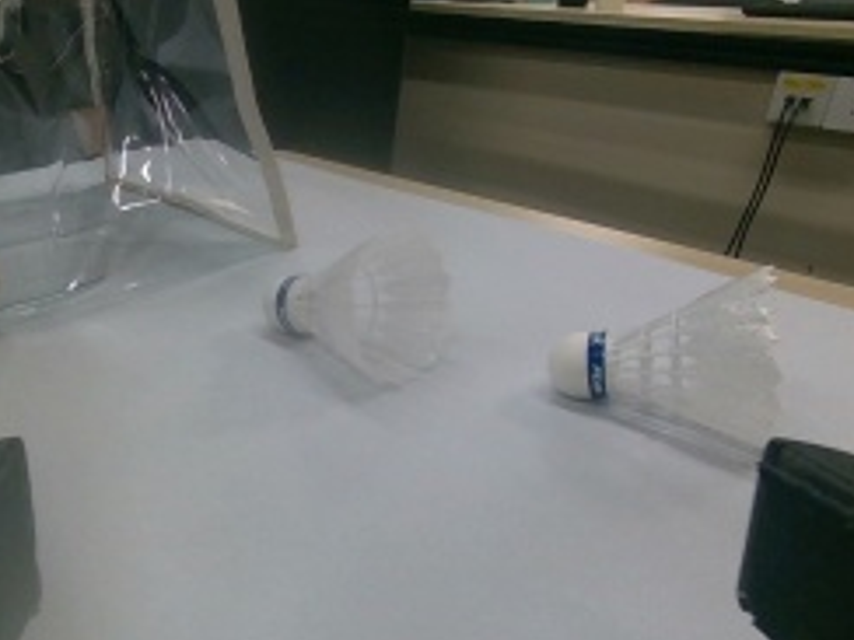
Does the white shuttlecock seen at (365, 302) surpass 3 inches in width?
No
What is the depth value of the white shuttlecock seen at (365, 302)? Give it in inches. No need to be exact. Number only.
12
